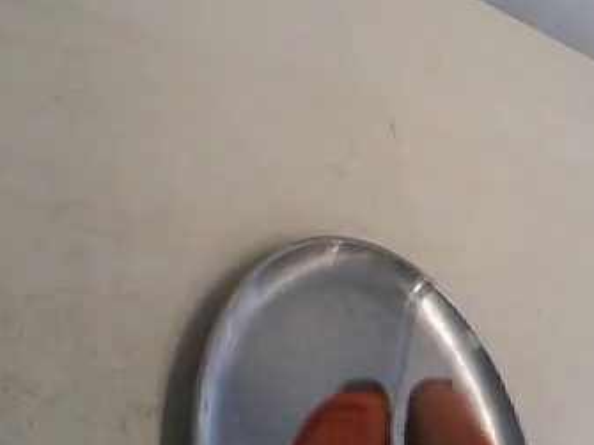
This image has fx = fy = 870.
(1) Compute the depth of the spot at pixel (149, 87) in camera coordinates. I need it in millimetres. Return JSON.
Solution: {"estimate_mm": 500}
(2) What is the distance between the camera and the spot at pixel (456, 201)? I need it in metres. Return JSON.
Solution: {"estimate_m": 0.669}
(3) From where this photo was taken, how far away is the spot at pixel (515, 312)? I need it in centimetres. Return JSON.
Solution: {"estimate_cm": 66.0}
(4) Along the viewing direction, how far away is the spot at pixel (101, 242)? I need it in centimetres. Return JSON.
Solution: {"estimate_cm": 43.8}
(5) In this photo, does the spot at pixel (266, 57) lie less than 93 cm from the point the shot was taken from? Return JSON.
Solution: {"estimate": true}
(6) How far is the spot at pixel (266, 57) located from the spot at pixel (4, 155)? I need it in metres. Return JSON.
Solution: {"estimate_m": 0.212}
